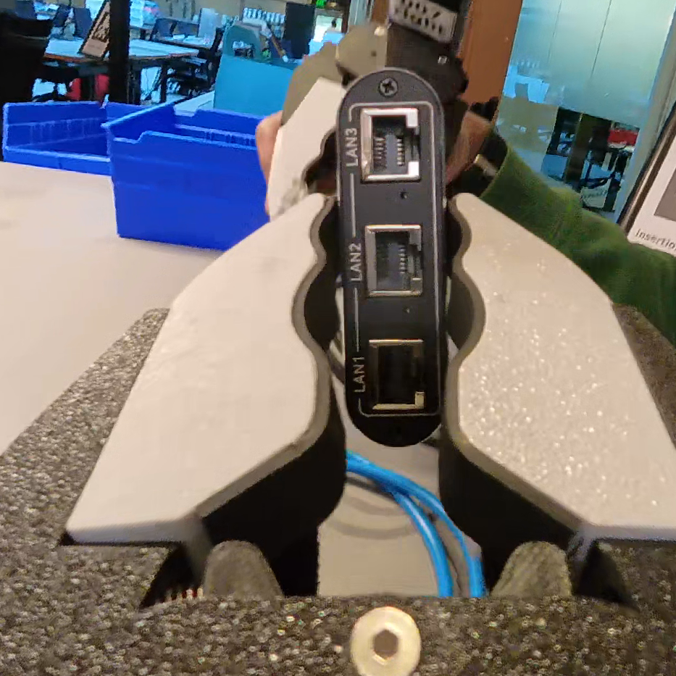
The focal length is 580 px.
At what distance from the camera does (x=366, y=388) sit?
0.121 m

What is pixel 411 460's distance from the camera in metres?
0.318

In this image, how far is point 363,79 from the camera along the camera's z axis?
0.365 ft

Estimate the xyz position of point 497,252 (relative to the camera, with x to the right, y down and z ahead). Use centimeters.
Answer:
(2.9, -1.6, 10.2)

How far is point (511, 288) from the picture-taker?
95mm

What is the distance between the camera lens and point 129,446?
0.076m

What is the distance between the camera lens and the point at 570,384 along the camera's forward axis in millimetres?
79

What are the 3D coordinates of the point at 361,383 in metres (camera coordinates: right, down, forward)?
(0.005, 0.008, 0.121)

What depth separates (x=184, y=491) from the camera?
71 millimetres

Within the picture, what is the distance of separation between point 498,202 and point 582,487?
0.347 metres

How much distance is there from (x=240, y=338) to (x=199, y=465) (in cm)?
2.2

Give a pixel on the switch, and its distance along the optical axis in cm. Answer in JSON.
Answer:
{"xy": [391, 269], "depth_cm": 11.6}

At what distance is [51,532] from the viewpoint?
0.069m
